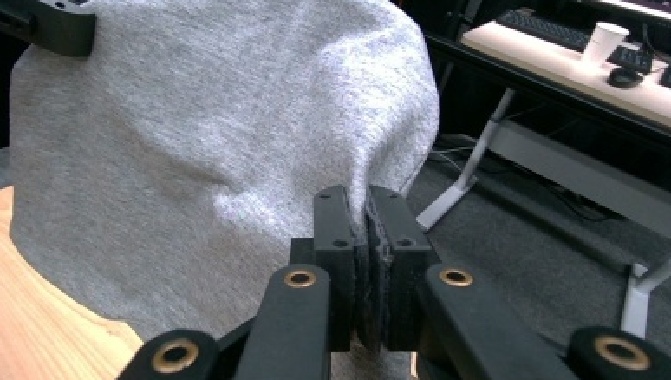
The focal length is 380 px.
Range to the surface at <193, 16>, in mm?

I'd estimate 164 millimetres.

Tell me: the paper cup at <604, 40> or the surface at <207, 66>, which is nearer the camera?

The surface at <207, 66> is closer to the camera.

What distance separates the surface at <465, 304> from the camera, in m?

It's about 0.062 metres away.

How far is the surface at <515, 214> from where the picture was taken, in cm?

It's 166.7 centimetres away.

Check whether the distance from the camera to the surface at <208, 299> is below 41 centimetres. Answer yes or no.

Yes.

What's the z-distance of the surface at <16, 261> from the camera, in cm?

41.2 centimetres from the camera.

